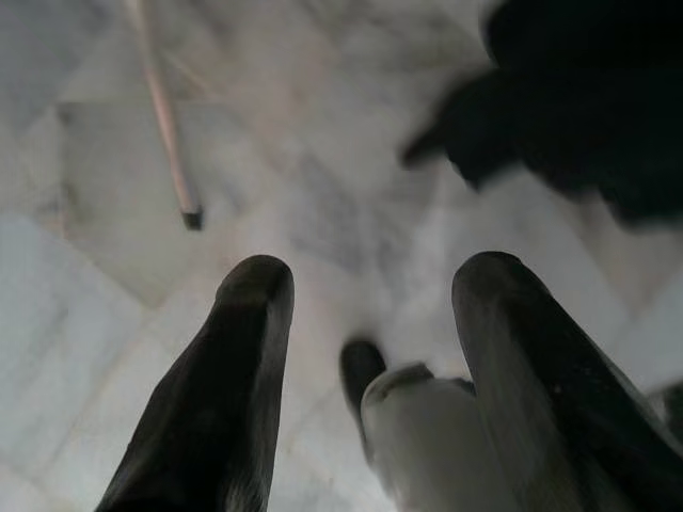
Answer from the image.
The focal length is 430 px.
**Question:** From this vantage point, how far off is the spot at pixel (512,309) (cm)? Round it.
**Answer:** 8 centimetres

**Question:** Estimate depth: the spot at pixel (265,124). (Unit: cm) Round it.
**Answer:** 63 centimetres

**Question:** Please tell me the depth of the spot at pixel (201,175) as seen from the camera. (Unit: cm) Round it.
**Answer:** 62 centimetres

**Question:** What distance is the spot at pixel (69,310) from the camera at (cm)? Round it.
**Answer:** 61 centimetres

**Question:** Checking: how far is the spot at pixel (299,210) from my camera right now (cm)? Round it.
**Answer:** 63 centimetres

**Question:** Please report the distance between the lens and the spot at pixel (61,441). (Unit: cm) Round it.
**Answer:** 61 centimetres

